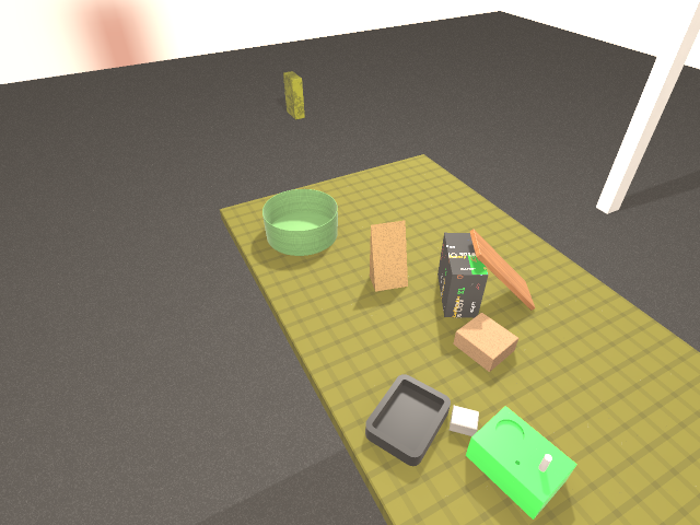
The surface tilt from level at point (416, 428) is 0°.
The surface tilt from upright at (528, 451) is 90°.
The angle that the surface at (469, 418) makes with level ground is 0°.
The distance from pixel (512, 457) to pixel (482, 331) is 0.198 m.
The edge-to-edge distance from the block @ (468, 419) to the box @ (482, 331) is 0.081 m.
